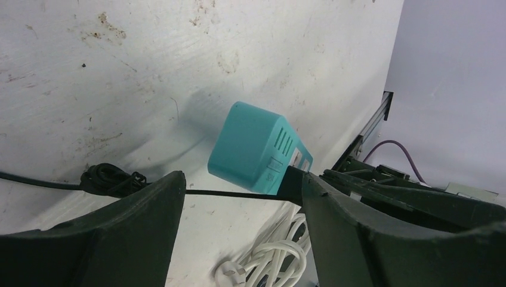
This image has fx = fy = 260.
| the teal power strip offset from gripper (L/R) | 0.9 centimetres to the right |
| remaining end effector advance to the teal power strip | 1.2 centimetres |
